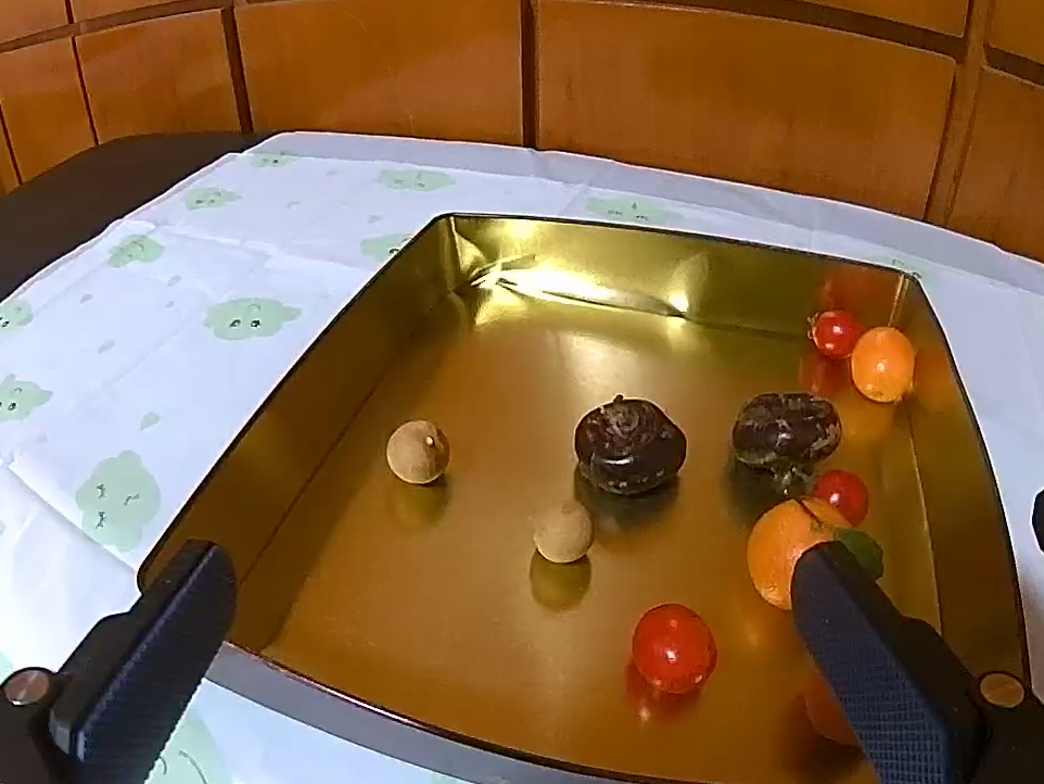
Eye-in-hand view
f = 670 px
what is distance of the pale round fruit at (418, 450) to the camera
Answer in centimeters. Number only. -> 26.7
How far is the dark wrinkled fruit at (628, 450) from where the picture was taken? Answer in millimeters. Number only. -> 259
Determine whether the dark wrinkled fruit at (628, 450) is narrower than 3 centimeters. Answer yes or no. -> No.
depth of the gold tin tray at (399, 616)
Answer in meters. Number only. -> 0.230
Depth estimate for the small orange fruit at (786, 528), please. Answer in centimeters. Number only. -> 21.3
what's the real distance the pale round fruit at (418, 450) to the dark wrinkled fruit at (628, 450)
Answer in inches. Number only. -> 3.3
